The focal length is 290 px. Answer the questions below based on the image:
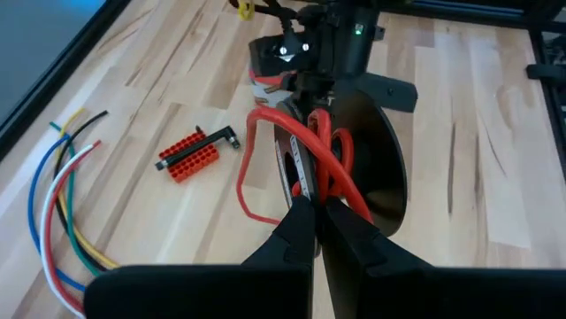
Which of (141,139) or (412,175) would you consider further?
(141,139)

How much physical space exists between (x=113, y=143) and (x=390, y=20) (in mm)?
496

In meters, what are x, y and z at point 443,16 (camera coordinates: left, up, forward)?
(-0.280, 0.258, 0.501)

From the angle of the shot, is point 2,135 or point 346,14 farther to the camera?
point 2,135

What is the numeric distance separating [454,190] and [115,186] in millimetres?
425

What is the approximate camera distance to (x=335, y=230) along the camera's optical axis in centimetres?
7.7

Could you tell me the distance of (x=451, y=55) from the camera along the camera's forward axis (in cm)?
46.3

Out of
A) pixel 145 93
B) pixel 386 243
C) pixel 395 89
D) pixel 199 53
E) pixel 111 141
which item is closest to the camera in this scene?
pixel 386 243

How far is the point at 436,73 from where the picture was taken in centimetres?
44.6

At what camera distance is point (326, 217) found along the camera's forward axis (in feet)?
0.280

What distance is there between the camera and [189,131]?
40.1 centimetres

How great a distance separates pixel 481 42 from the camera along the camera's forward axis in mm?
477

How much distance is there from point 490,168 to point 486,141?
0.140ft

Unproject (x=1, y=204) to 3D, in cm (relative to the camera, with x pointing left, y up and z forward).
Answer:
(35.5, -5.2, 35.4)

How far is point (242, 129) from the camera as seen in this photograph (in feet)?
1.316

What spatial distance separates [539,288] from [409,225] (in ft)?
1.062

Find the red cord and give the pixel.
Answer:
[324,154]

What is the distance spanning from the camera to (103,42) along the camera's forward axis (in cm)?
49.7
